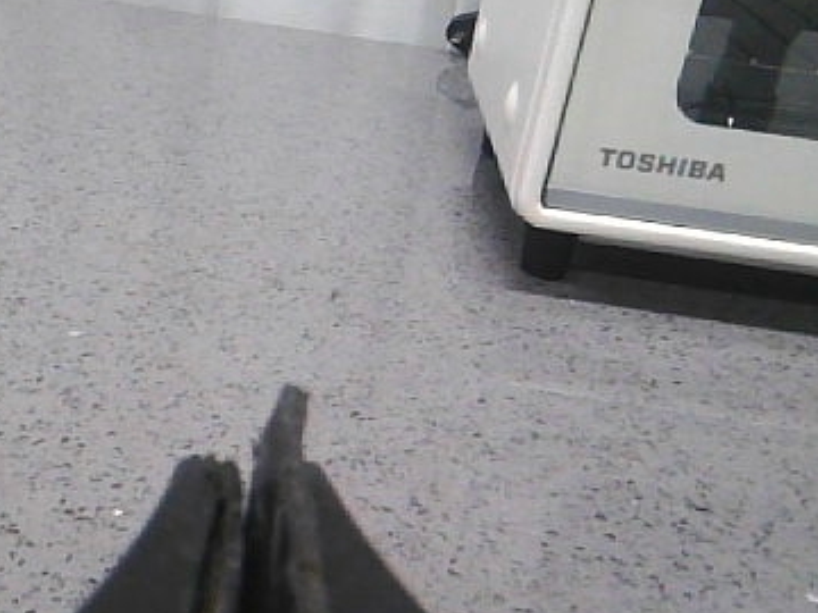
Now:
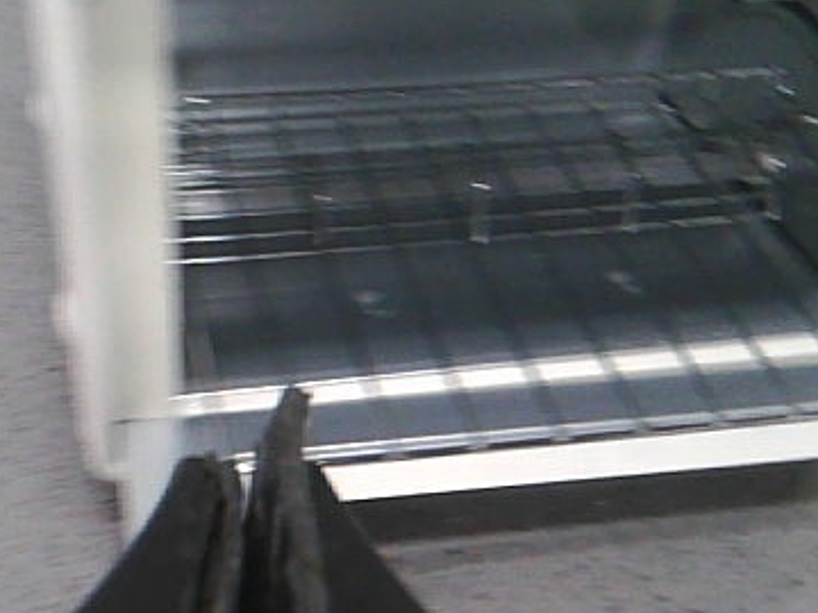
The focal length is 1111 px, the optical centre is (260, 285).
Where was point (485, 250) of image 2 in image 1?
out of view
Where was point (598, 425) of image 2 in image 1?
out of view
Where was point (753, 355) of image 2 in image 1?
out of view
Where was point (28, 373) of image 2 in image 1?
[446, 219]
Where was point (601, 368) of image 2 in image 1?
out of view
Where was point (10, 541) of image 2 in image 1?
[434, 288]
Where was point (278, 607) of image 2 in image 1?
on the gripper
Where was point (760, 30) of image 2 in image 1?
out of view
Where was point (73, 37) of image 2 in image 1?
out of view
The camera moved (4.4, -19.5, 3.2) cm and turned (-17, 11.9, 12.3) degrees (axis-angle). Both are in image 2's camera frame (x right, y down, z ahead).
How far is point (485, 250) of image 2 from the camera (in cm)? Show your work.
Same point in image 1: out of view, so can't triangulate
Depth by eye ≈ 42.9 cm
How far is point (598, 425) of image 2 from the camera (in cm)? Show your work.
Same point in image 1: out of view, so can't triangulate
Depth by eye ≈ 33.9 cm
